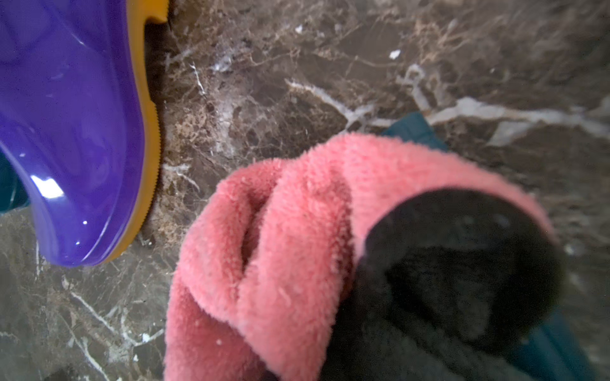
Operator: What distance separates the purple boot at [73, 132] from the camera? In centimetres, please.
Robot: 11.9 centimetres.
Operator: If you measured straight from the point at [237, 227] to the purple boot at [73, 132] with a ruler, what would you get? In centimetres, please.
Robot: 11.9 centimetres.
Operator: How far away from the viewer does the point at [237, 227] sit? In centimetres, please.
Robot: 8.0 centimetres.
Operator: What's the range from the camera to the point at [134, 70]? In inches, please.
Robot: 5.5 inches.
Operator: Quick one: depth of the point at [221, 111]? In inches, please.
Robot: 5.5 inches.
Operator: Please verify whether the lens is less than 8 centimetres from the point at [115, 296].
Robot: No.
